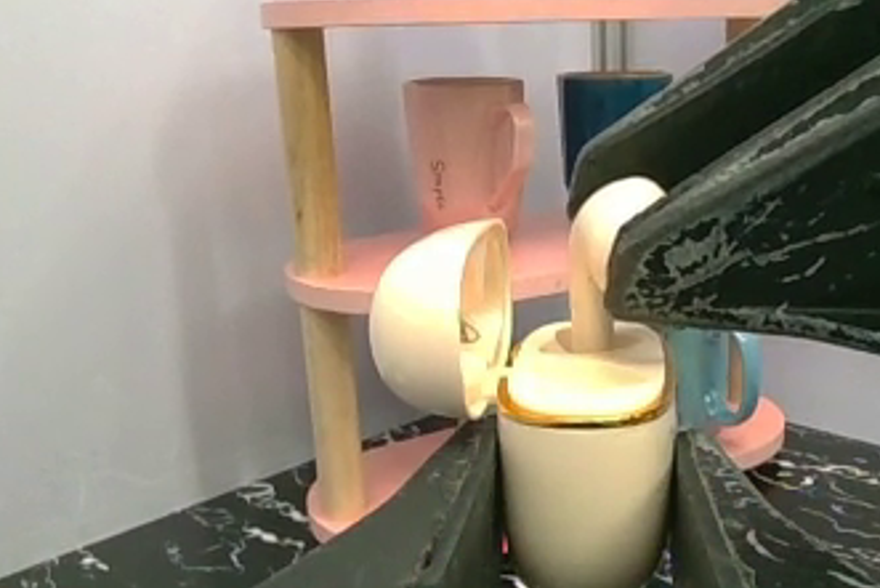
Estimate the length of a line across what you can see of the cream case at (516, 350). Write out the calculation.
True size ≈ 4.9 cm
Endpoints: (434, 232), (659, 555)
Size in the image = √((659 - 434)² + (555 - 232)²) = 394 px
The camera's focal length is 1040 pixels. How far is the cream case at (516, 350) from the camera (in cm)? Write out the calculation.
Distance from the camera = focal length · true size / size in the image = 1040 · 4.9 / 394 = 12.9 cm
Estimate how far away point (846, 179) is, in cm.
12.9
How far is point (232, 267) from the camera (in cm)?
77.0
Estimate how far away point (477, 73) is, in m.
0.916
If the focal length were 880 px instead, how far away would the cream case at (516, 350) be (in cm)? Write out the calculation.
Distance from the camera = focal length · true size / size in the image = 880 · 4.9 / 394 = 10.9 cm
